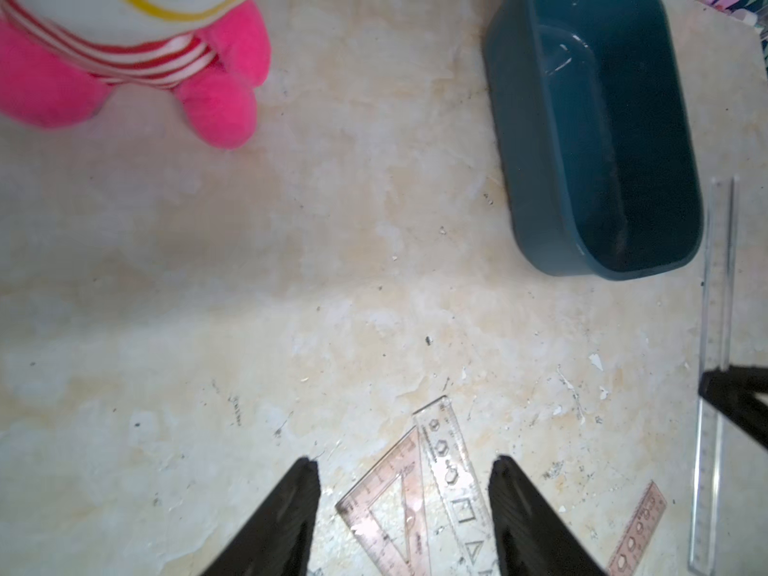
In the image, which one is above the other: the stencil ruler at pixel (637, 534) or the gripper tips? the gripper tips
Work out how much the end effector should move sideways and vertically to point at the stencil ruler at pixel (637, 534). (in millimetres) 218 to the right, then 245 down
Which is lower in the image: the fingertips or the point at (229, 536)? the point at (229, 536)
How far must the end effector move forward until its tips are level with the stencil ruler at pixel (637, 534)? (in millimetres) 112
